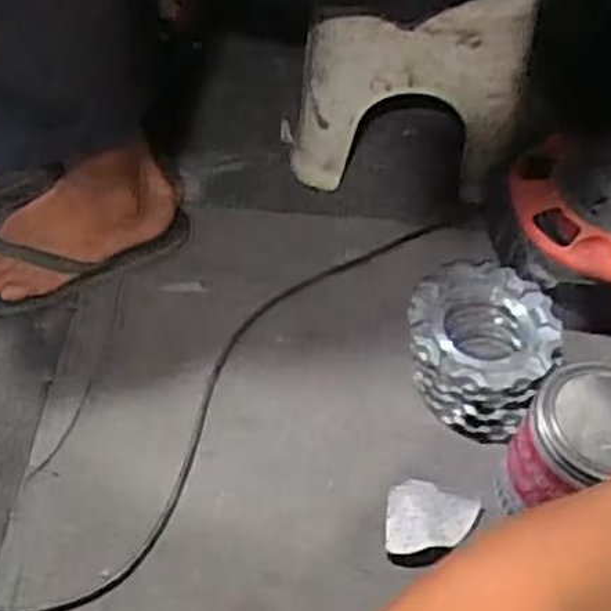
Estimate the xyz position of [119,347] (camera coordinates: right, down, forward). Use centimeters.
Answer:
(-17.3, 3.9, 77.5)

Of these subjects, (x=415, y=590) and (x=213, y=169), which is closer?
(x=415, y=590)

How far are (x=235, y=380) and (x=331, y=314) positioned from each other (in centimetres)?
11.5

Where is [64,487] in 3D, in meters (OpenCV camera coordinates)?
(-0.201, 0.151, 0.697)

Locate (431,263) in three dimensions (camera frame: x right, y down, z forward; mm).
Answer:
(126, -42, 840)

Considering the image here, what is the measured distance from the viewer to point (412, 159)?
93.4cm

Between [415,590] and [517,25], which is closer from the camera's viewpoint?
[415,590]

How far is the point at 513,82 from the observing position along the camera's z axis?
79.2 cm

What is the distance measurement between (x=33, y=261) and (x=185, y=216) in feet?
0.515

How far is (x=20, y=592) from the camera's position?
0.645m

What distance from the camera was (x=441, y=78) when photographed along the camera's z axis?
76.5 centimetres

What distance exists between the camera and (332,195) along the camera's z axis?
88.6cm

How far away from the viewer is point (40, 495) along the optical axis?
27.26 inches

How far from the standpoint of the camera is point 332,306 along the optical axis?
815 millimetres

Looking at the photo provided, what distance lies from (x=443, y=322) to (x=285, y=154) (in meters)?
0.265

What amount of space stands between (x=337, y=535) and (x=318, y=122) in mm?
395

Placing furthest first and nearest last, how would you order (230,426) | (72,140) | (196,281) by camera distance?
1. (196,281)
2. (230,426)
3. (72,140)

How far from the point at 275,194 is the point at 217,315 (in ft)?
0.499

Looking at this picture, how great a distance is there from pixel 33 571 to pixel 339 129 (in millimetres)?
485

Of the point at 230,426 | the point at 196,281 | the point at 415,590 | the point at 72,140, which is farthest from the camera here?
the point at 196,281

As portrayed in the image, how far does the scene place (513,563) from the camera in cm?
31.6

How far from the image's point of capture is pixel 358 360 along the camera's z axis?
78.5 cm

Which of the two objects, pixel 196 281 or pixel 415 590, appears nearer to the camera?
pixel 415 590
